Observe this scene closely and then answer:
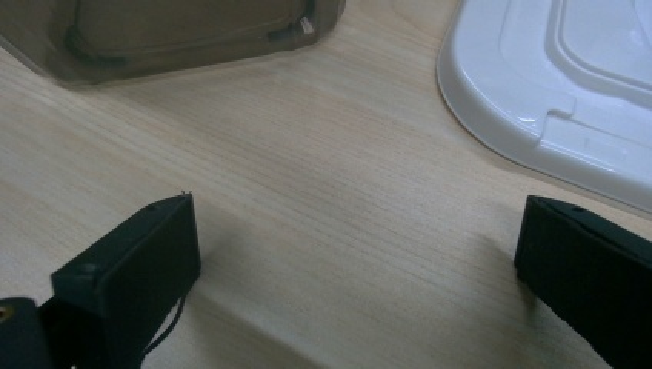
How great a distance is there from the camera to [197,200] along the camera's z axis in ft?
0.359

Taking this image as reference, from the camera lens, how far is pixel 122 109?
12.6 cm

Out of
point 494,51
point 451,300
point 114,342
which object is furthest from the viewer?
point 494,51

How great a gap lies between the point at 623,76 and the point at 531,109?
0.135ft

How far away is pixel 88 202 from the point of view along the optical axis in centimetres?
10.9

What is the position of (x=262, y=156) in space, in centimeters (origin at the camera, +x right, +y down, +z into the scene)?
(-2.2, -1.0, 11.7)

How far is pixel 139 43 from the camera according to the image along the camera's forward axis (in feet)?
0.401

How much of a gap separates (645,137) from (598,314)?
0.248 feet

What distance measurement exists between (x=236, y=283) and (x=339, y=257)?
31 mm

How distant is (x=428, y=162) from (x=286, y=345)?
0.244 ft

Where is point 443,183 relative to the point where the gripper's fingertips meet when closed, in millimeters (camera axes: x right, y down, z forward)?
(31, -9, 1)

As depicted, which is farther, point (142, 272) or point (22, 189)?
point (22, 189)

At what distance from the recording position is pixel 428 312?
0.309 ft

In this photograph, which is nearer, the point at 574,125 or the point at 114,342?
the point at 114,342

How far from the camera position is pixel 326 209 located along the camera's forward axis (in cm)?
10.8

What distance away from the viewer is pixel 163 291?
69 mm

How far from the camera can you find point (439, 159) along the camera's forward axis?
117mm

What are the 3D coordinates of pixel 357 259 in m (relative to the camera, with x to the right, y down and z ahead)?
(0.010, 0.022, 0.101)

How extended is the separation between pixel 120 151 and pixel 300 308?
0.275 ft

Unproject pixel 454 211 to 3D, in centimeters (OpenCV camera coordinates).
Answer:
(4.2, 0.8, 10.8)

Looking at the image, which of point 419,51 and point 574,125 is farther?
point 419,51

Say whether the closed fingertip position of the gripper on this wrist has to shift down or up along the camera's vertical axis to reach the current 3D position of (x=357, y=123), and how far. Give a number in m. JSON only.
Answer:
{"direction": "up", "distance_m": 0.031}

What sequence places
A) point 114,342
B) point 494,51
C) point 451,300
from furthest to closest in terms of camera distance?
1. point 494,51
2. point 451,300
3. point 114,342

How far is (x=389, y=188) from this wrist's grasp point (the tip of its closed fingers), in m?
0.015

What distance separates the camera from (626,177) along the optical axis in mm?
102

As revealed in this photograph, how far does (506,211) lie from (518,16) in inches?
3.27

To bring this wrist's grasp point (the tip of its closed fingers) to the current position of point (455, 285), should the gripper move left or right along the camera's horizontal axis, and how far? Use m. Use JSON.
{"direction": "right", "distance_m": 0.030}
